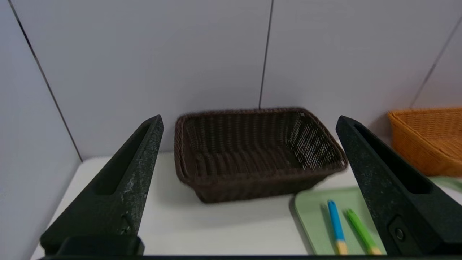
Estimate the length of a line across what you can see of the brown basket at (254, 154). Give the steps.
Real size ≈ 18.5 cm
Opposite edges: (255, 109), (264, 196)
Size in the image = √((264 − 255)² + (196 − 109)²) = 87 px
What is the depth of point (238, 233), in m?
0.393
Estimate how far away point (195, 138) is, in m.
0.513
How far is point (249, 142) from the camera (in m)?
0.545
